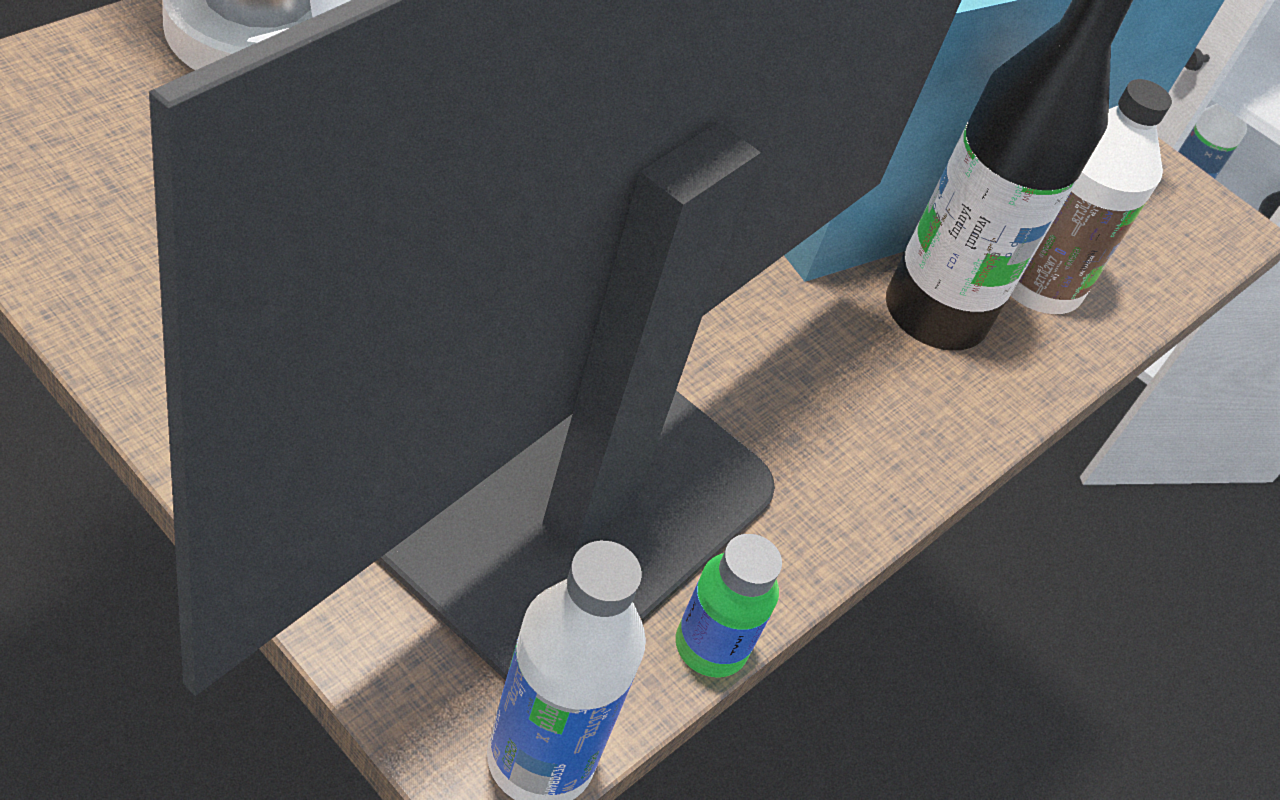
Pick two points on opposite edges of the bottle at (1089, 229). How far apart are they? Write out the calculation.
True size ≈ 17.6 cm
Opposite edges: (1045, 312), (1164, 89)
Apparent size = √((1164 - 1045)² + (312 - 89)²) = 253 px
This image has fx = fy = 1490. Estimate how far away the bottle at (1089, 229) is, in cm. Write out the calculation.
Depth = focal length · true size / apparent size = 1490 · 17.6 / 253 = 103.7 cm
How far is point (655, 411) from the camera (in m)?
0.786
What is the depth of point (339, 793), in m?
1.661
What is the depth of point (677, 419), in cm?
91.1
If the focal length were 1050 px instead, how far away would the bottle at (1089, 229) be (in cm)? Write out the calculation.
Depth = focal length · true size / apparent size = 1050 · 17.6 / 253 = 73.0 cm
